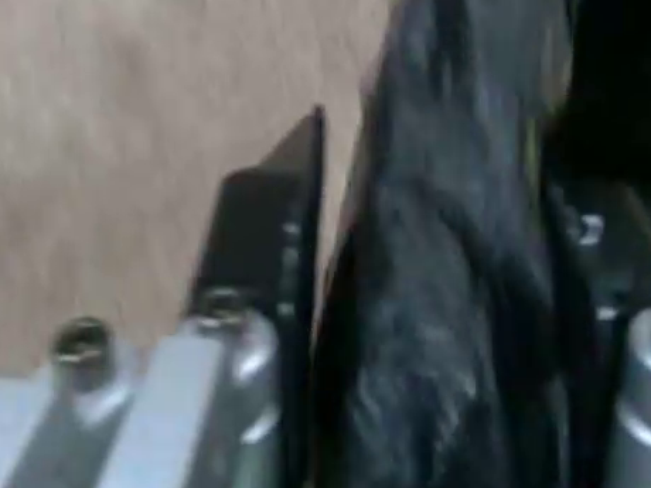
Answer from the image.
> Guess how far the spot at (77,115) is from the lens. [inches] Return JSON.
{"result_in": 14.8}
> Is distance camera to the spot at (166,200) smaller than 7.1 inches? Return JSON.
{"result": false}
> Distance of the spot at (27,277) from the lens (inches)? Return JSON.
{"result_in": 13.8}
